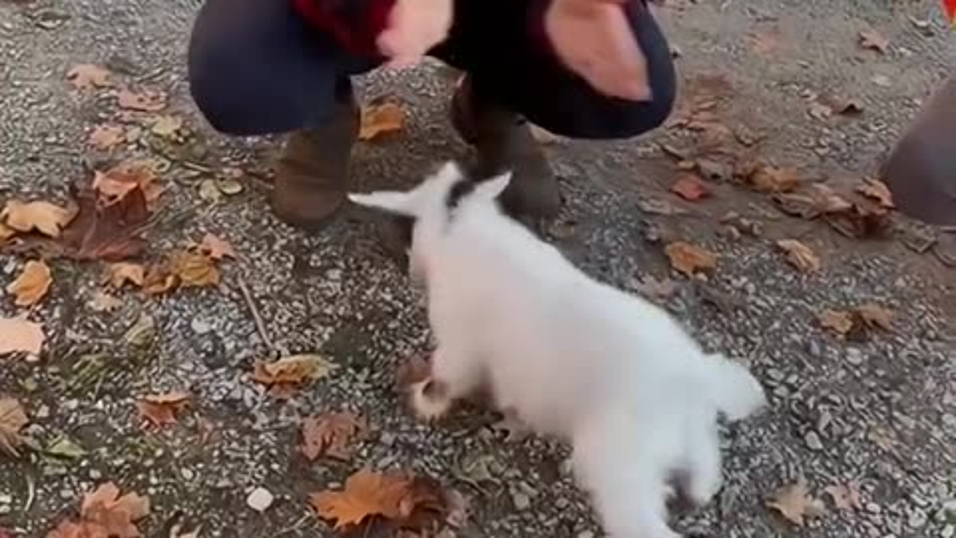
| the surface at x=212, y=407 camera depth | 2852 millimeters. |
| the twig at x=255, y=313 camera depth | 2969 millimeters. |
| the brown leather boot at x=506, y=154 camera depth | 3067 millimeters. |
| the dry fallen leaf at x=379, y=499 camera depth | 2745 millimeters. |
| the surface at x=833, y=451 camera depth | 2857 millimeters. |
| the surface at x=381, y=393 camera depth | 2879 millimeters. |
